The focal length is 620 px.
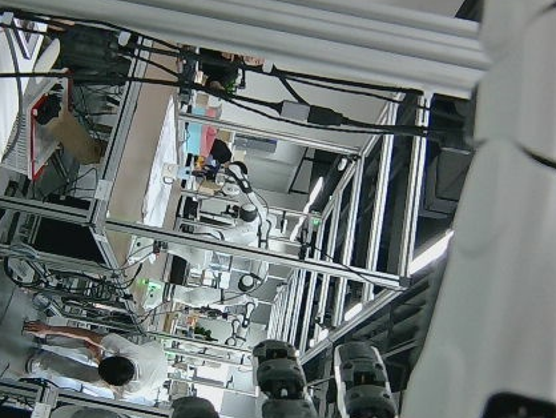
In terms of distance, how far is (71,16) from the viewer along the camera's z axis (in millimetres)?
543

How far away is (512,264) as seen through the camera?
72mm

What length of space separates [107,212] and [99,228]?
68 millimetres

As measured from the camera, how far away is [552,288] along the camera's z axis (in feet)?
0.230

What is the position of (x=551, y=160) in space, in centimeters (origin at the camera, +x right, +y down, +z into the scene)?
(3.1, -0.5, 7.4)

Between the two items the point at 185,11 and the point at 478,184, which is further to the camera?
the point at 185,11

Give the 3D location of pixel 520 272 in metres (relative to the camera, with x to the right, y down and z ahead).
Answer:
(0.027, 0.007, 0.071)

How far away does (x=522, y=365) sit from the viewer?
0.068 metres

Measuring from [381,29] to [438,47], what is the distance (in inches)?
2.00

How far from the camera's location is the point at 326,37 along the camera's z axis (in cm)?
54.6

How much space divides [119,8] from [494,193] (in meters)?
0.520

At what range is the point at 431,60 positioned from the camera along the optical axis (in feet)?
1.807

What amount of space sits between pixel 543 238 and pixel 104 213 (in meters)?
2.265

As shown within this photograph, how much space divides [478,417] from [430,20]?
1.734 feet

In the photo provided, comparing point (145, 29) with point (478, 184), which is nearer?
point (478, 184)

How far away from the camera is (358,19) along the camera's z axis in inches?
21.51

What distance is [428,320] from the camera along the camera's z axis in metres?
0.081

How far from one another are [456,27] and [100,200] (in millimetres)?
1852

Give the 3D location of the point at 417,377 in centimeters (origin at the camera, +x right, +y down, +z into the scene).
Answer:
(1.8, 2.2, 7.9)

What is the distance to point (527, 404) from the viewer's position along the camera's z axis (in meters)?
0.068
